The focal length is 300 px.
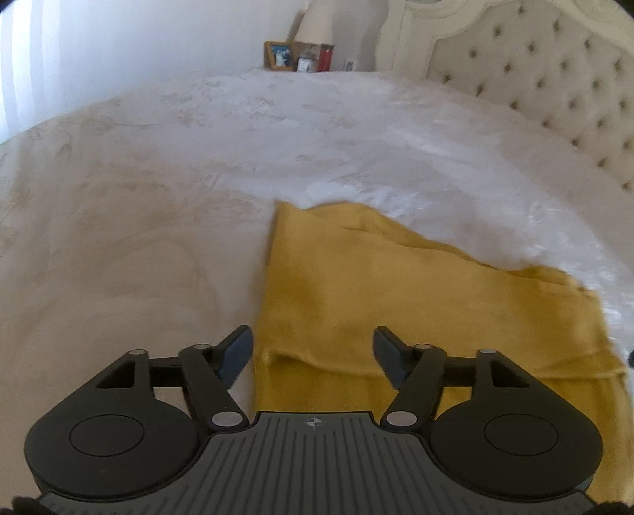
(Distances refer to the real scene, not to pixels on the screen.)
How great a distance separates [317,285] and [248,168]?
0.160 m

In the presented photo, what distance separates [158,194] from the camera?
0.779ft

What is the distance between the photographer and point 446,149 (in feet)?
1.589

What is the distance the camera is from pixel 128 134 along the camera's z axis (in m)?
0.301

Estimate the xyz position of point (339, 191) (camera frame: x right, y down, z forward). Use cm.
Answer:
(2.7, -7.0, 29.0)

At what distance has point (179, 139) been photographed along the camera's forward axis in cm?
31.4

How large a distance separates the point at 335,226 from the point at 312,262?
47mm

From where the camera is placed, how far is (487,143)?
0.603 m

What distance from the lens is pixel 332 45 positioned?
3.340 ft

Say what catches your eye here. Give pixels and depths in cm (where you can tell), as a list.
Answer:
- tufted headboard (555, 79)
- white bedspread (158, 197): 23.4 cm
- small mustard-yellow garment (416, 297): 21.0 cm

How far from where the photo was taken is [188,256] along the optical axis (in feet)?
0.647

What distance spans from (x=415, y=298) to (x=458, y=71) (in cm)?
117.6

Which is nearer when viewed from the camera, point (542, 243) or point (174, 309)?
point (174, 309)

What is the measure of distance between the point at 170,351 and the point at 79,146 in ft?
1.023

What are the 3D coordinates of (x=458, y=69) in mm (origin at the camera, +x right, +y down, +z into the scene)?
(594, -784, 895)

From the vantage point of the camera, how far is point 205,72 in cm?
100.9

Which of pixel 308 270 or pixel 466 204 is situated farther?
pixel 466 204

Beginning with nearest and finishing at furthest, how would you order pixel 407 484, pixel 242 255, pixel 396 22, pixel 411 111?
pixel 407 484 → pixel 242 255 → pixel 411 111 → pixel 396 22
